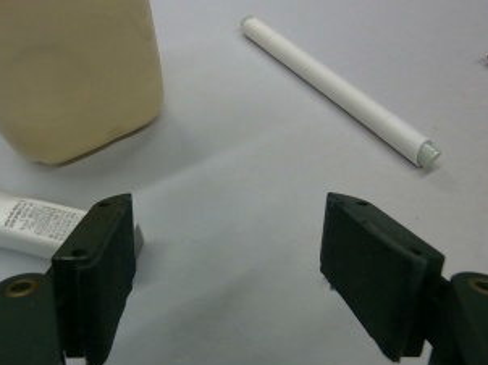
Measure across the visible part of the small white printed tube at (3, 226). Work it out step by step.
Actual span ≈ 2.1 cm
Edge pixels: (0, 244), (11, 195)
Apparent span = √((11 - 0)² + (244 - 195)²) = 50 px
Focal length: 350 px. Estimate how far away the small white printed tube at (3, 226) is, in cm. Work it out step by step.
Distance = focal length × actual span / apparent span = 350 × 2.1 / 50 = 14.7 cm
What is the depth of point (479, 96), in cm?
19.5
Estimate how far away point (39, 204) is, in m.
0.147
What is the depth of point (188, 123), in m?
0.199
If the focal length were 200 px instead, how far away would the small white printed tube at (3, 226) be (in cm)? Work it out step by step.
Distance = focal length × actual span / apparent span = 200 × 2.1 / 50 = 8.4 cm
